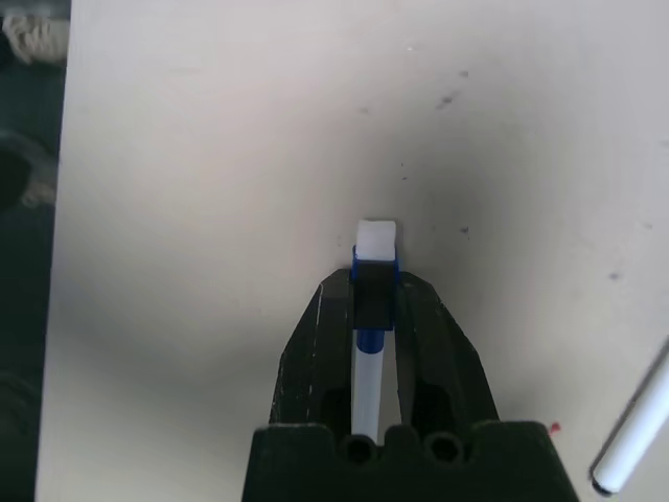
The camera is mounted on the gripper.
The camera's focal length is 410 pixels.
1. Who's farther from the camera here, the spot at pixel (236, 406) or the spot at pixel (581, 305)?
The spot at pixel (236, 406).
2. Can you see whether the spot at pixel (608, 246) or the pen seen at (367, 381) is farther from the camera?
The pen seen at (367, 381).
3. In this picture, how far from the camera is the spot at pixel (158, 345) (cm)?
14.7 cm.
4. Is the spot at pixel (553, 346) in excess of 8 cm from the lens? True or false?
True.
